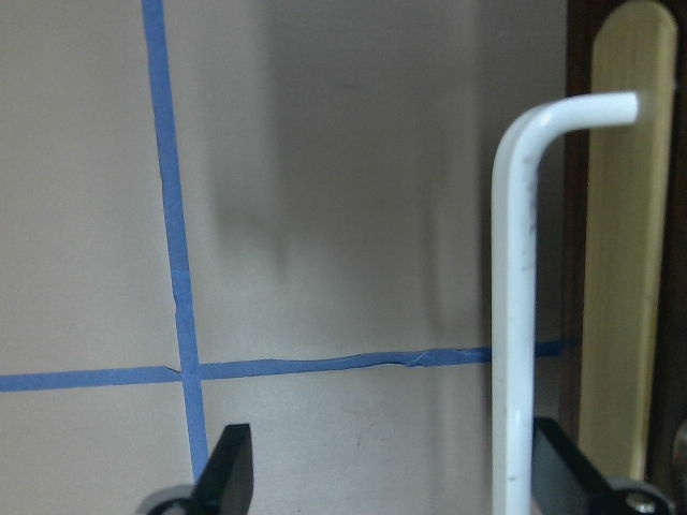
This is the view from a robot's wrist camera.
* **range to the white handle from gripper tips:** 10.0 centimeters
